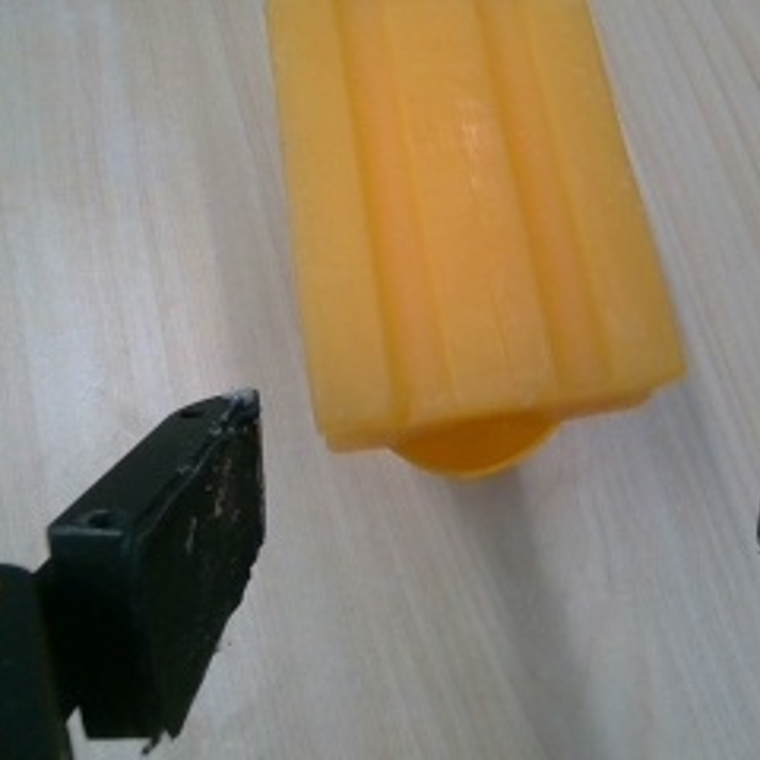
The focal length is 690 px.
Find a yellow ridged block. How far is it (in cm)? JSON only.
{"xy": [486, 299], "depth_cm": 13.2}
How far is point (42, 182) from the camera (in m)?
0.226
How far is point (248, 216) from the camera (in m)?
0.227
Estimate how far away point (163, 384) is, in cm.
21.2
